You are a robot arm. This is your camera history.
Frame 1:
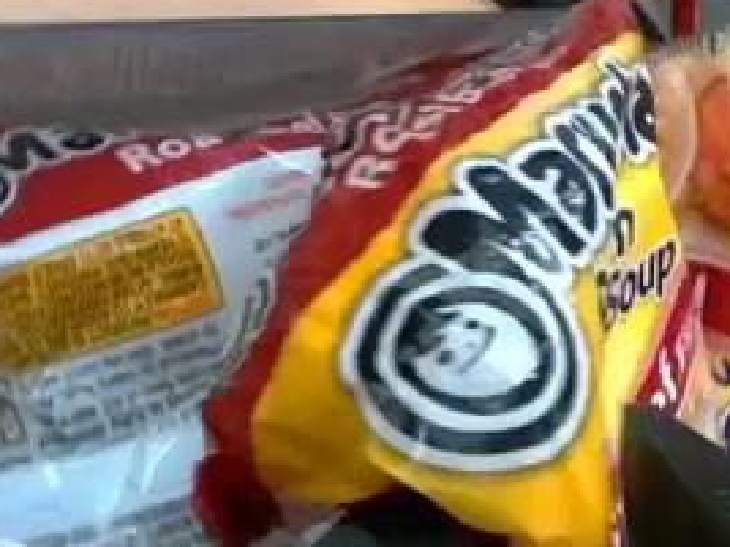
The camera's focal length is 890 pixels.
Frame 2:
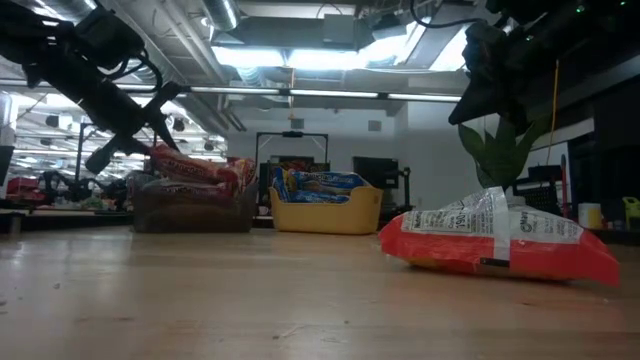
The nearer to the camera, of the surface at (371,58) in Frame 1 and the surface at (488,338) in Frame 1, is the surface at (488,338) in Frame 1.
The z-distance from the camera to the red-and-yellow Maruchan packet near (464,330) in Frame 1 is 8 centimeters.
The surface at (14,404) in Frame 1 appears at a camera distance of 10 centimeters.
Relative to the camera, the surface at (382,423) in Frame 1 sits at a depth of 8 centimeters.
